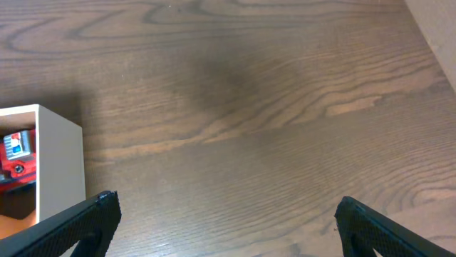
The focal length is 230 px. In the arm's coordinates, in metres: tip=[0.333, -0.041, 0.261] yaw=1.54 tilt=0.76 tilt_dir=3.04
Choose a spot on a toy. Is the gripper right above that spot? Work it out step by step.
Toy: at (18, 152)
Going straight down, the gripper lands at: (214, 208)
Gap right in the picture ≈ -0.234 m
Gap up in the picture ≈ 0.059 m
Picture right, in the arm's axes = (cos(yaw), sin(yaw)) = (cos(1.54), sin(1.54)) = (0.031, 1.000)
Picture up, in the arm's axes = (-sin(yaw), cos(yaw)) = (-1.000, 0.031)
Move = gap right * picture right + gap up * picture up = -0.234 * (0.031, 1.000) + 0.059 * (-1.000, 0.031) = (-0.066, -0.232) m
New position = tip + move = (0.333, -0.041) + (-0.066, -0.232) = (0.267, -0.273) m
Length of the move = sqrt((-0.066)^2 + (-0.232)^2) = 0.241 m
Lined up (within 0.02 m)? 0.241 >= 0.02, so no
